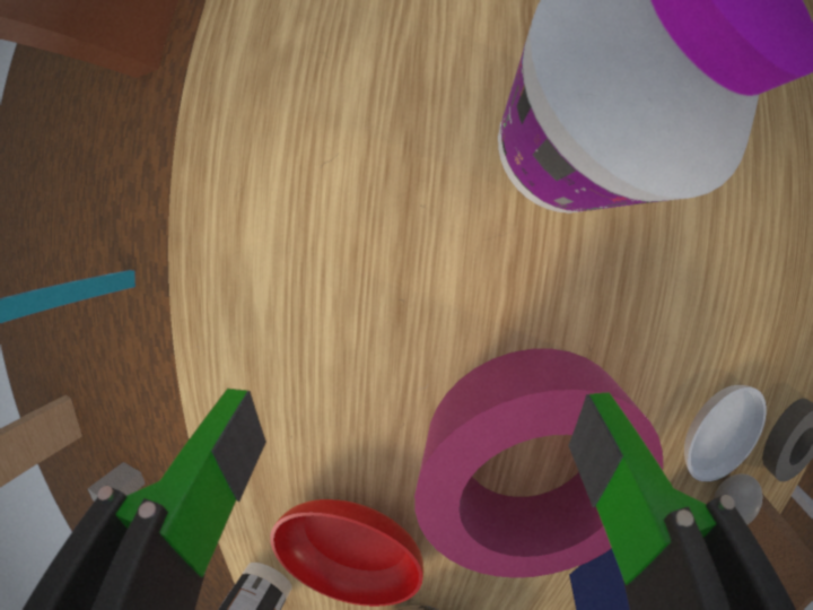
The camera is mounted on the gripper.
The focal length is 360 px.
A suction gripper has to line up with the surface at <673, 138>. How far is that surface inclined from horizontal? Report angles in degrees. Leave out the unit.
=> 54
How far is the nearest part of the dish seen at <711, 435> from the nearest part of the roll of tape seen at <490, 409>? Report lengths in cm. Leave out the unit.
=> 4.4
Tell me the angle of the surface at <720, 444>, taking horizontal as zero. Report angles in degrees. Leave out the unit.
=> 0
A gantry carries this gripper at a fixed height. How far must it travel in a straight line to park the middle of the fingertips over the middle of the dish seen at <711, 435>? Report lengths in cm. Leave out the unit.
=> 19.6
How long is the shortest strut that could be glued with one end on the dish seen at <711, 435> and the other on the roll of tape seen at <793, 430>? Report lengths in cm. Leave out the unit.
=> 2.7
